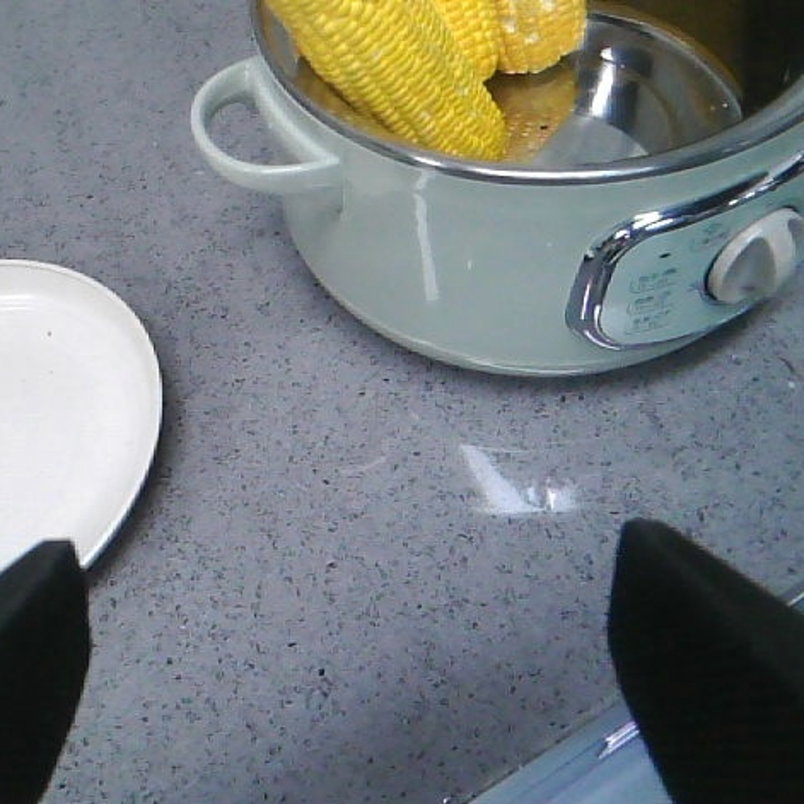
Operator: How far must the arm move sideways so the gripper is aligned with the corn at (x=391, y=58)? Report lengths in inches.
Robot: right by 0.8 in
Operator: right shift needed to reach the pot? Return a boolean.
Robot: true
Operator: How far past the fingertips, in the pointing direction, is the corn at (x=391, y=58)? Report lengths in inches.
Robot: 8.9 in
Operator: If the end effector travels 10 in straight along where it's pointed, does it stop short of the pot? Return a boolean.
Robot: false
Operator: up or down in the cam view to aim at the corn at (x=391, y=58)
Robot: up
